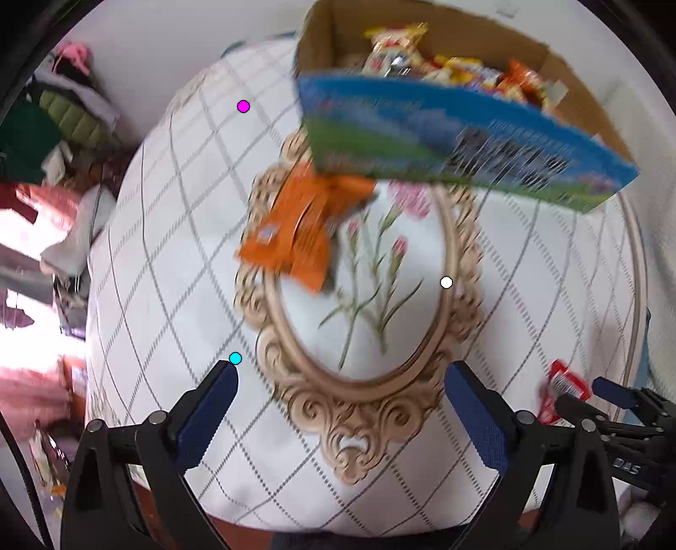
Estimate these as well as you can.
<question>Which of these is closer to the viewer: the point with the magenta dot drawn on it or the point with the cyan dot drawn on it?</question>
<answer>point with the cyan dot drawn on it</answer>
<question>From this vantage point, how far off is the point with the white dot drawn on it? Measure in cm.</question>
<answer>20.3</answer>
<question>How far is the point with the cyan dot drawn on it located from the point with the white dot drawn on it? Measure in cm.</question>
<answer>18.8</answer>
